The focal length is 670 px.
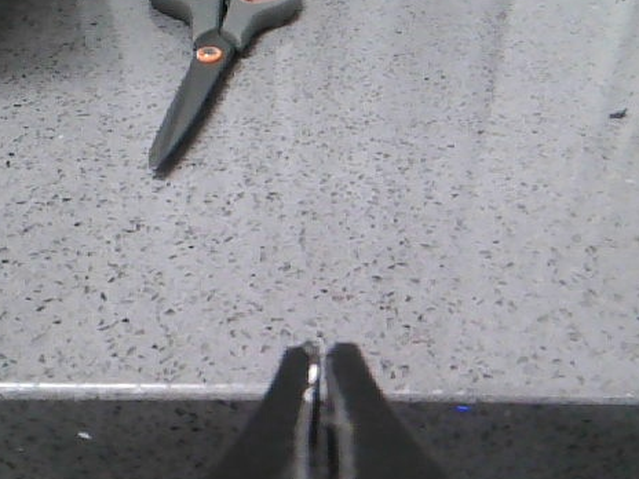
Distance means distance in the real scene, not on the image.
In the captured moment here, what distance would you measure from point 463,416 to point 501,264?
5.3 cm

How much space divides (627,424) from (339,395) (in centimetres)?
10.4

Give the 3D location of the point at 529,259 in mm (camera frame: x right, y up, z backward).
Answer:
(63, -6, -202)

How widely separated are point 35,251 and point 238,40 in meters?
0.143

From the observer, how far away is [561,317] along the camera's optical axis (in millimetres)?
184

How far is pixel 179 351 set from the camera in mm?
173

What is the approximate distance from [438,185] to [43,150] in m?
0.141

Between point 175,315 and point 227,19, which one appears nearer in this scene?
point 175,315

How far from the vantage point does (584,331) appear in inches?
7.10

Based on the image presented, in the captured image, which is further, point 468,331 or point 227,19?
point 227,19

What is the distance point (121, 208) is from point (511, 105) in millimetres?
160

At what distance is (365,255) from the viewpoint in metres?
0.202

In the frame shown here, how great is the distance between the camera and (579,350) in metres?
0.175

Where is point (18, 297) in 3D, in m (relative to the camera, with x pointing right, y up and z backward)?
(-0.082, -0.016, -0.186)

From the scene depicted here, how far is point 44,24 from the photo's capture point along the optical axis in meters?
0.328

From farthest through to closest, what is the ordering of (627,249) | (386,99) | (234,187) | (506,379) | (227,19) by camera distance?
1. (227,19)
2. (386,99)
3. (234,187)
4. (627,249)
5. (506,379)

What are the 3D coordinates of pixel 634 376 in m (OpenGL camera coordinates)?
(0.078, -0.034, -0.169)

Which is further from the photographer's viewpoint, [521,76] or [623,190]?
[521,76]

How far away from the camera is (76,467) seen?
173 mm

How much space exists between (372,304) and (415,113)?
0.360 ft

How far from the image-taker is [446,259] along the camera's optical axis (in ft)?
0.659

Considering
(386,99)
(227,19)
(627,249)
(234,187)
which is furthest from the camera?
(227,19)

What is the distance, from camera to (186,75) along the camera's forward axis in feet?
0.903
